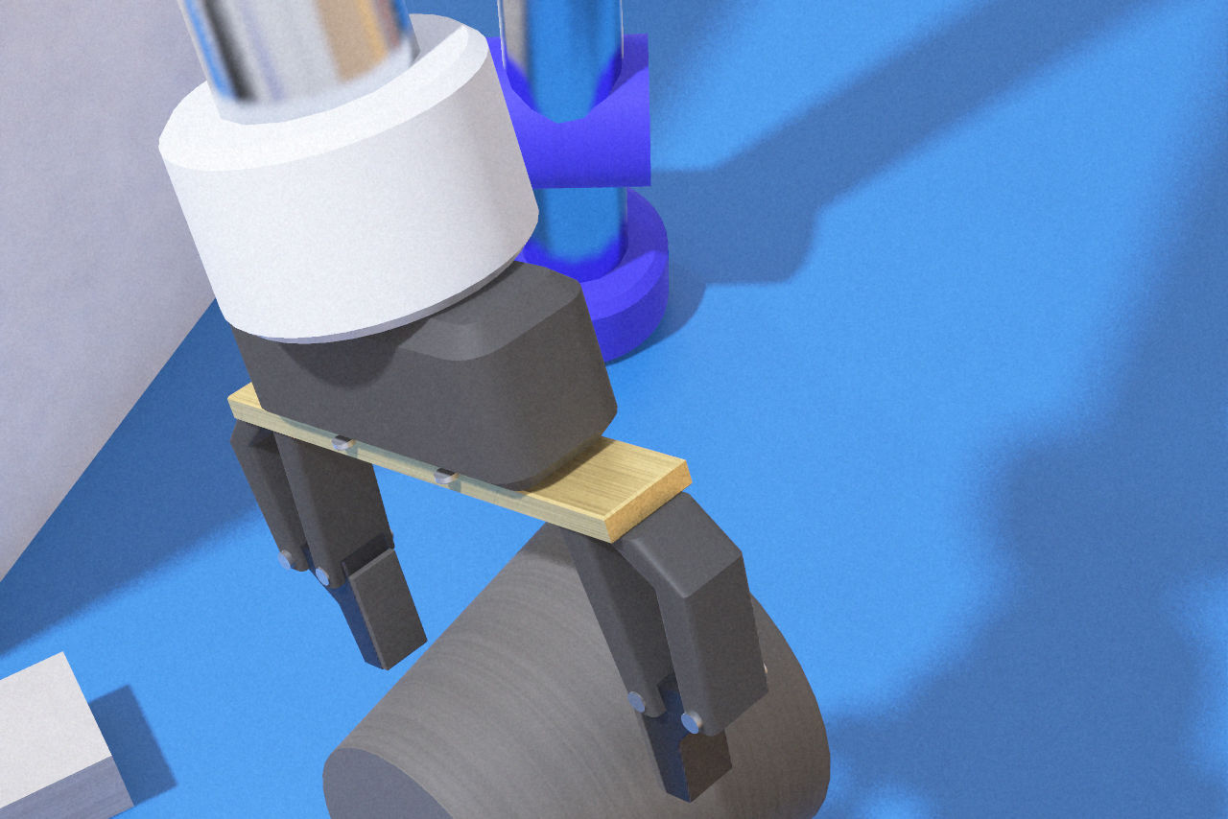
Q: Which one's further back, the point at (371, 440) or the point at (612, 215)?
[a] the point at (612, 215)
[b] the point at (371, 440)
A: [a]
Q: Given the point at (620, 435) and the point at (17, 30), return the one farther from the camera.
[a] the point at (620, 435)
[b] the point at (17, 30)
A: [a]
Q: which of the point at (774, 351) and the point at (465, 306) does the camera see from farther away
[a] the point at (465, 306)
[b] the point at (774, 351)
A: [b]
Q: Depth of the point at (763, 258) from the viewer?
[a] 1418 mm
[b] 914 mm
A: [b]
